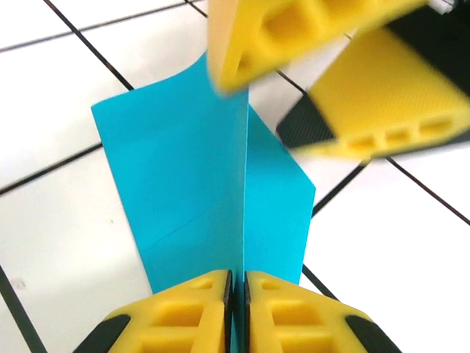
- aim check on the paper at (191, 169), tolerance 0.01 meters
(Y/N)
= N
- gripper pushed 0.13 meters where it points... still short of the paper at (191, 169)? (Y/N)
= N
